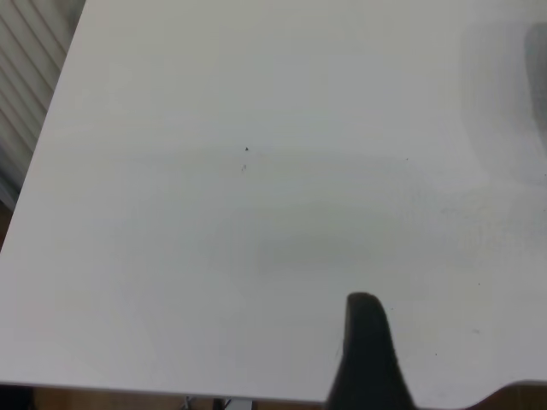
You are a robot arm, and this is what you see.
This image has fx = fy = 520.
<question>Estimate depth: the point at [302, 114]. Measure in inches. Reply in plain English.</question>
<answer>Estimated at 20.8 inches.</answer>
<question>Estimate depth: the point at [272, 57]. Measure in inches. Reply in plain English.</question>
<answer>Estimated at 22.2 inches.</answer>
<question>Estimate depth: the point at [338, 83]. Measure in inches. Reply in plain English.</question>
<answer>Estimated at 21.4 inches.</answer>
